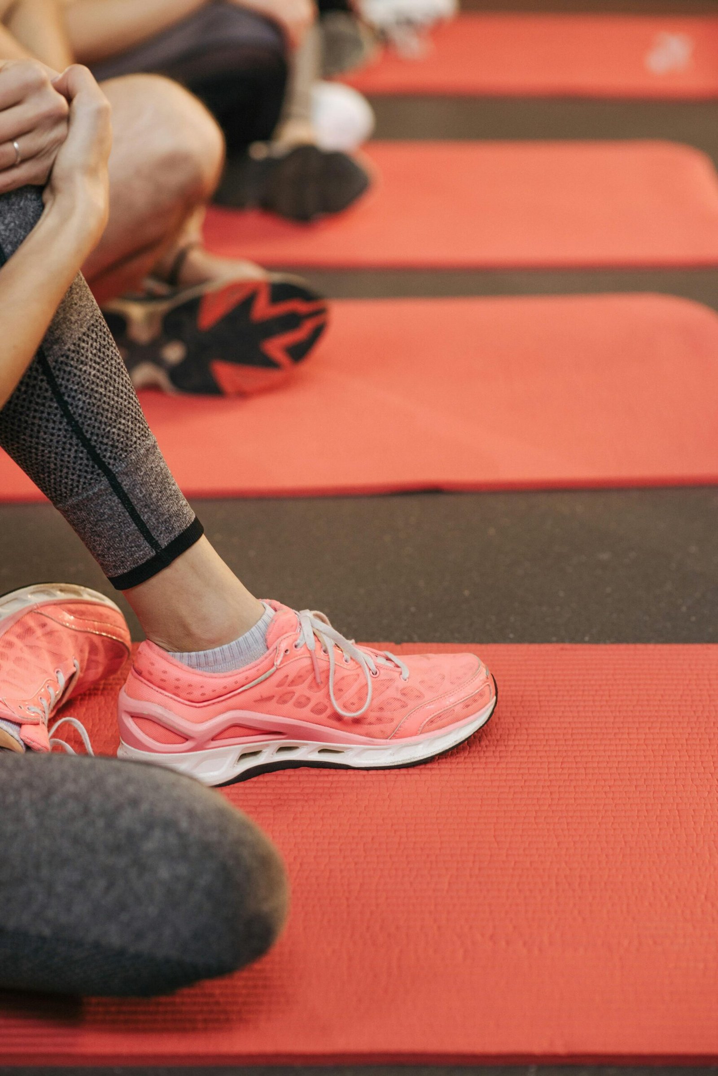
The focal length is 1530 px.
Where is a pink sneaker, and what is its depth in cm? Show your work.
Pixel: (302, 705)
Opposite edges: (121, 714), (496, 695)
Span in pixels = √((496 − 121)² + (714 − 695)²) = 375 px
Physical span ≈ 27.4 cm
Depth = focal length × physical span / span in pixels = 1530 × 27.4 / 375 = 111.8 cm
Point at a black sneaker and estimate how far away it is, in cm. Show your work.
Pixel: (217, 335)
Opposite edges: (118, 345), (325, 324)
Span in pixels = √((325 − 118)² + (345 − 324)²) = 208 px
Physical span ≈ 21.8 cm
Depth = focal length × physical span / span in pixels = 1530 × 21.8 / 208 = 160.4 cm
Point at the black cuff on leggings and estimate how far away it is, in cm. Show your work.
Pixel: (159, 559)
Opposite edges: (116, 590), (203, 527)
Span in pixels = √((203 − 116)² + (590 − 527)²) = 107 px
Physical span ≈ 7.4 cm
Depth = focal length × physical span / span in pixels = 1530 × 7.4 / 107 = 105.8 cm
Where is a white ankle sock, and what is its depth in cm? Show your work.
Pixel: (231, 650)
Opposite edges: (191, 668), (265, 635)
Span in pixels = √((265 − 191)² + (668 − 635)²) = 81 px
Physical span ≈ 5.8 cm
Depth = focal length × physical span / span in pixels = 1530 × 5.8 / 81 = 109.6 cm
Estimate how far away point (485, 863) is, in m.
1.054
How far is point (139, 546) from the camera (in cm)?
105.2
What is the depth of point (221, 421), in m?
1.580
